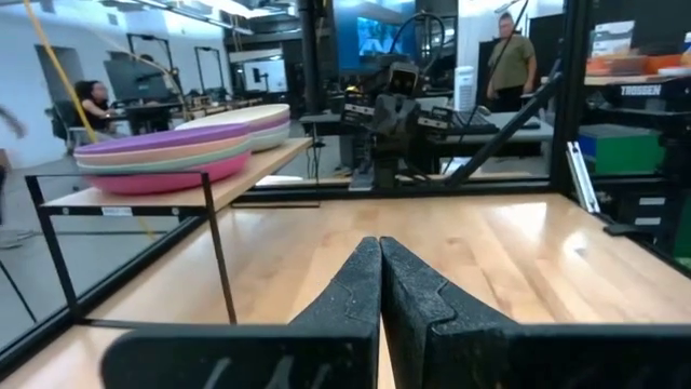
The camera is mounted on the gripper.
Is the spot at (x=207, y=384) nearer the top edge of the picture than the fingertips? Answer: no
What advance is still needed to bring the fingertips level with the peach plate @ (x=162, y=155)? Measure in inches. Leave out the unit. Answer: 9.6
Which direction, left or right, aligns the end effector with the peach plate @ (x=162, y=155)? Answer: left
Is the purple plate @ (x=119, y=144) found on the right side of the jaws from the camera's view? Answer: no
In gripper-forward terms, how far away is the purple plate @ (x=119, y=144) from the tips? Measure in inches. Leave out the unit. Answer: 10.4
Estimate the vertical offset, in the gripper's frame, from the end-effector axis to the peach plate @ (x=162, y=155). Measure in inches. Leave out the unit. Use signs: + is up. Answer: -0.9
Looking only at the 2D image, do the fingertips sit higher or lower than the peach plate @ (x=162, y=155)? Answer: lower
